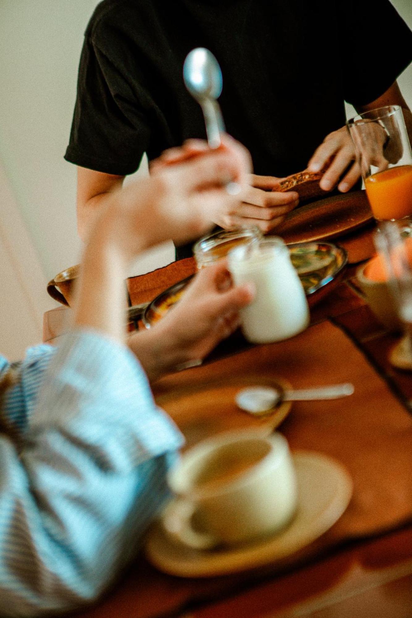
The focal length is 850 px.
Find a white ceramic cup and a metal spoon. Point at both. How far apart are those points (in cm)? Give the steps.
White ceramic cup: at (232, 490), depth ≈ 55.7 cm
Metal spoon: at (276, 396), depth ≈ 70.3 cm
Difference in the image plane ≈ 6.2 cm
Depth difference = 70.3 - 55.7 = 14.6 cm
Distance = √(difference in the image plane² + depth difference²) = √(6.2² + 14.6²) = 15.9 cm
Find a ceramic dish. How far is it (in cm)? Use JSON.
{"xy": [295, 536], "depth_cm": 55.9}
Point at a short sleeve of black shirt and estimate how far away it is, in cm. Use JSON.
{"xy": [108, 114], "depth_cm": 147.4}
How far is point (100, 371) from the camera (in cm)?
63.8
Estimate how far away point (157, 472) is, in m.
0.636
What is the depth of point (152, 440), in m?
0.629
